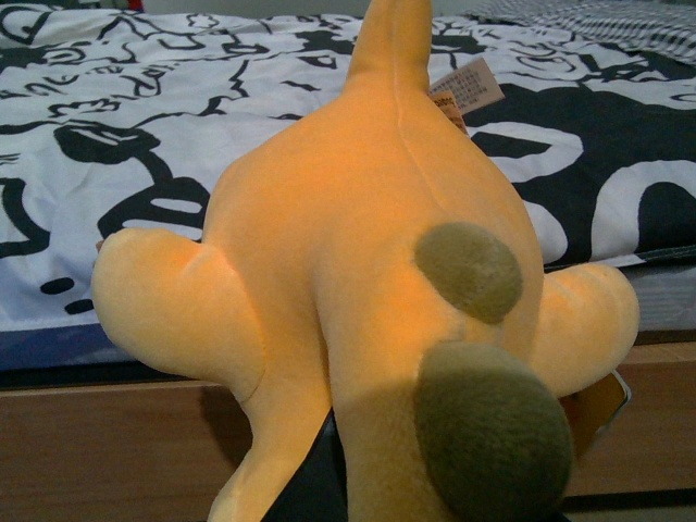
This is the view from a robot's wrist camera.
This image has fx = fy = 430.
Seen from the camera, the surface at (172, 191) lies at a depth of 26 centimeters.
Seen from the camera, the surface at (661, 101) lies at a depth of 40 centimeters.
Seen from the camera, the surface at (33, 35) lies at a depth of 76 centimeters.
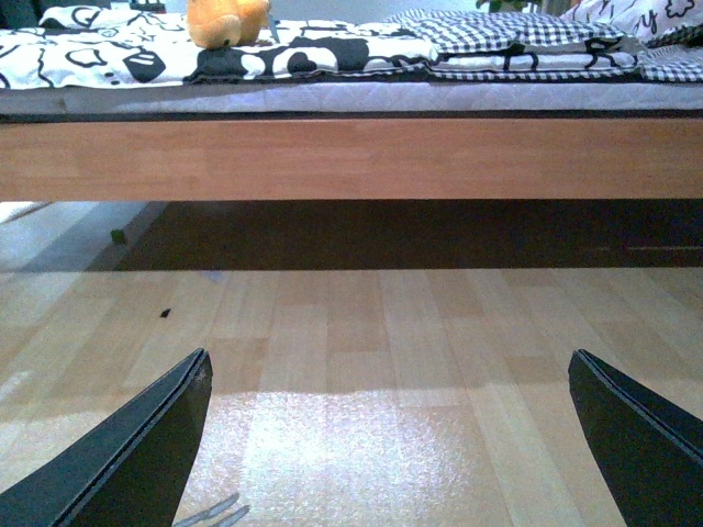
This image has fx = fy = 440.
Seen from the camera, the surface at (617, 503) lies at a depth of 9 centimeters.
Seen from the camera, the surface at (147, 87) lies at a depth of 85 centimeters.
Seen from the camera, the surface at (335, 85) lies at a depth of 85 centimeters.
